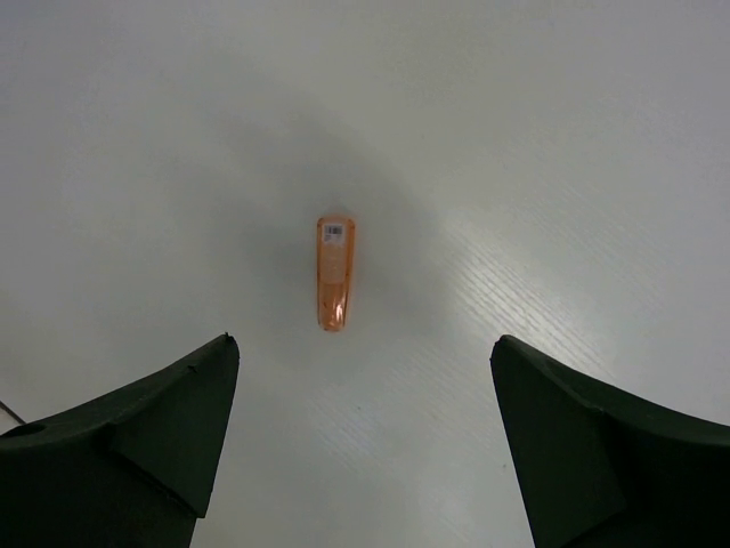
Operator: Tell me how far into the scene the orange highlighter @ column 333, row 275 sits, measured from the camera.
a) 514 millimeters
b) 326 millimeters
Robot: b)
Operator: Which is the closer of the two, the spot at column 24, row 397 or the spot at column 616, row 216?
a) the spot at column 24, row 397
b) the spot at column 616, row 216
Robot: b)
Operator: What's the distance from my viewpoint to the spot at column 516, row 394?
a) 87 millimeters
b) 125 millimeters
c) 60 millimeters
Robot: b)
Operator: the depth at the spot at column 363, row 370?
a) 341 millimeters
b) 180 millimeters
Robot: a)
